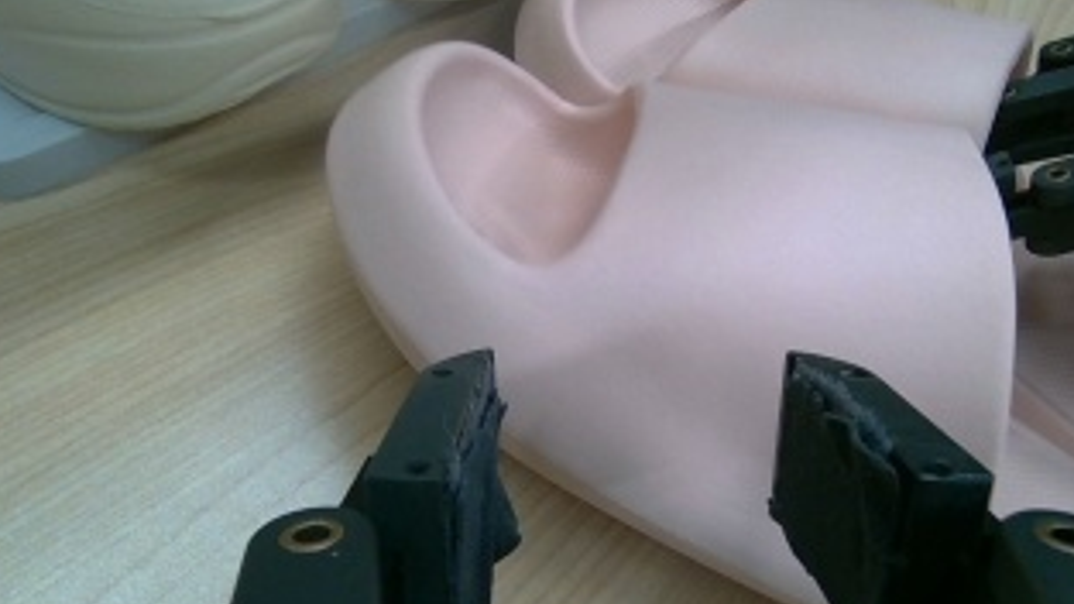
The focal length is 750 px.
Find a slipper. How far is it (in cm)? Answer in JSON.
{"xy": [873, 49], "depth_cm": 19.3}
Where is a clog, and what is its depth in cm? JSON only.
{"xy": [128, 60], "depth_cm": 15.6}
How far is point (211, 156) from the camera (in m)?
0.194
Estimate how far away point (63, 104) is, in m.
0.166
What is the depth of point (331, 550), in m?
0.070
